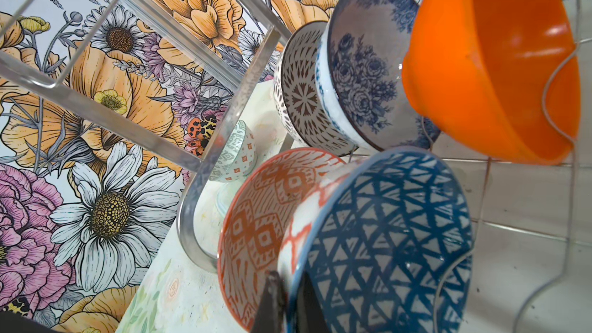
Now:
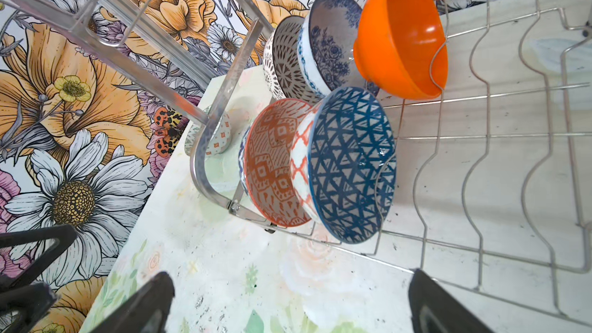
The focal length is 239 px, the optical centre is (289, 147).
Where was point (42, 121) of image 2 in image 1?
[82, 135]
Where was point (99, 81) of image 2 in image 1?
[135, 94]
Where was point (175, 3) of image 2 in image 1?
[204, 10]
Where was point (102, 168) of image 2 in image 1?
[136, 179]
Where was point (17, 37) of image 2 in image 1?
[61, 55]
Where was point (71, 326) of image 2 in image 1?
[107, 331]
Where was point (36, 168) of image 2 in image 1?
[76, 180]
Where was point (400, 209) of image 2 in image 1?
[484, 332]
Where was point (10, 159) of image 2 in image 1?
[54, 172]
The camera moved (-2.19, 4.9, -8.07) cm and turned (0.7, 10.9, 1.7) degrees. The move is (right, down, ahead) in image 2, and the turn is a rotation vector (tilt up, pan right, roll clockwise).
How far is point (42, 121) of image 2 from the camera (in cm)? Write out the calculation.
Same point in image 1: (82, 135)
Lens distortion: small
With the camera's turn undone = (82, 135) rotated by (-0.7, -10.9, -1.7) degrees = (-15, 144)
Parallax in x = -15 - 42 = -57 px
Pixels from centre = -15 - 289 = -304 px
Depth = (focal length * move right - pixels from centre * move ahead) / parallax = (239 * (-2.19) - (-304) * (-8.07)) / (-57) = (-523.41 - 2453.28) / (-57) = -2976.69 / (-57) = 52.2 cm
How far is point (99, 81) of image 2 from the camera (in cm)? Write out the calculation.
Same point in image 1: (135, 94)
Lens distortion: small
With the camera's turn undone = (135, 94) rotated by (-0.7, -10.9, -1.7) degrees = (59, 95)
Parallax in x = 59 - 99 = -40 px
Pixels from centre = 59 - 289 = -230 px
Depth = (focal length * move right - pixels from centre * move ahead) / parallax = (239 * (-2.19) - (-230) * (-8.07)) / (-40) = (-523.41 - 1856.1) / (-40) = -2379.51 / (-40) = 59.5 cm
